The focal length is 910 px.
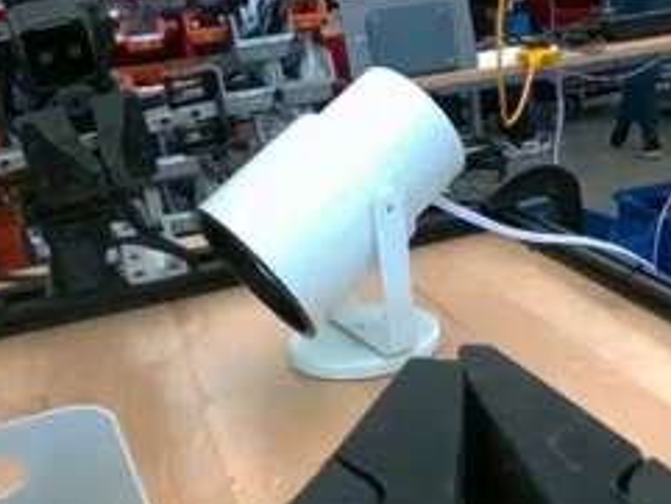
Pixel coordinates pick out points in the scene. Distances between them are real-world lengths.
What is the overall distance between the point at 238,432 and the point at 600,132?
376.7cm

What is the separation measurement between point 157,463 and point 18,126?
21.5cm

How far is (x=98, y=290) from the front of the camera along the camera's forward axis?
2.414 ft

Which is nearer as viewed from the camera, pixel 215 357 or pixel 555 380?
pixel 555 380

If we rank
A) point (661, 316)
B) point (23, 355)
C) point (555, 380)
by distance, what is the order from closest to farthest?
point (555, 380)
point (661, 316)
point (23, 355)

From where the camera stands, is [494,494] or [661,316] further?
[661,316]

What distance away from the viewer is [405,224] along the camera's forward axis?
0.54 meters

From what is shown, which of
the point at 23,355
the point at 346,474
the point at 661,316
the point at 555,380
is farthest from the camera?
the point at 23,355

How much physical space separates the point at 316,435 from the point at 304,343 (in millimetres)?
102

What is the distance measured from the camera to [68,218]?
0.72 metres

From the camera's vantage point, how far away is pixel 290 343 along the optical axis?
62.7cm

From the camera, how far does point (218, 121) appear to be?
0.62 m

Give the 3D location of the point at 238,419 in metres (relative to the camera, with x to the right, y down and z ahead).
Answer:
(-0.057, 0.098, 0.540)

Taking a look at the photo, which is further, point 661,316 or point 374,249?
point 661,316

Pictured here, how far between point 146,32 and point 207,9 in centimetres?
15.7

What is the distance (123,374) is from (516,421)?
567 millimetres

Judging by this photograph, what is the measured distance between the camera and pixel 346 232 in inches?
20.71

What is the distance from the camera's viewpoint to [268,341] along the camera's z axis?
0.64 meters

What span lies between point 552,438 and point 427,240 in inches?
28.12

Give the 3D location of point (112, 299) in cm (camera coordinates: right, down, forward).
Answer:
(-17.8, 3.8, 73.3)

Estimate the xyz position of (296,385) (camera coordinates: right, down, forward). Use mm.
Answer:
(-24, 83, 569)

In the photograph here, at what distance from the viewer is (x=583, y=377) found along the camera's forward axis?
1.736 feet

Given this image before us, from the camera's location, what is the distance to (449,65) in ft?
7.63
